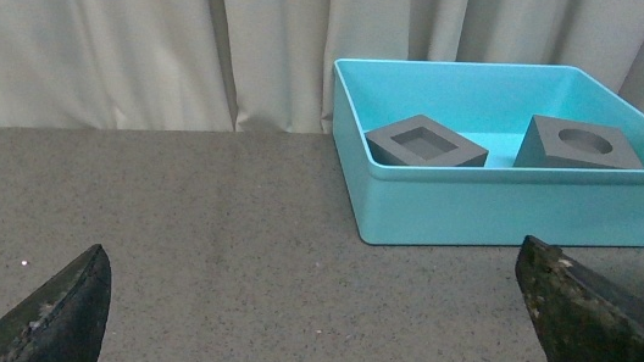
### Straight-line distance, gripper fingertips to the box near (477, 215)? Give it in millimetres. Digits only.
405

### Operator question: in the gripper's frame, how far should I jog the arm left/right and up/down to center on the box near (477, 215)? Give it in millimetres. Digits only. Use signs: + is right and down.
(193, 201)

